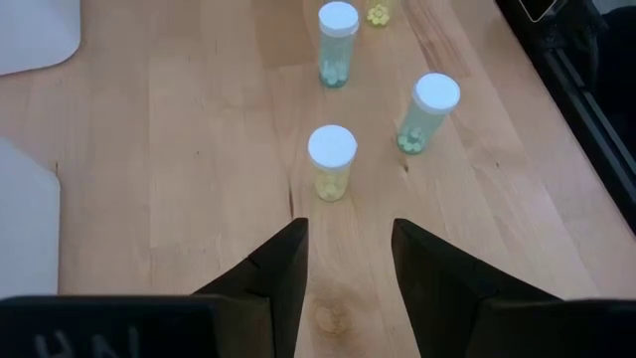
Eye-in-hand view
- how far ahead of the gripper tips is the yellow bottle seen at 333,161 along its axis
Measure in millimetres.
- Roughly 75 mm
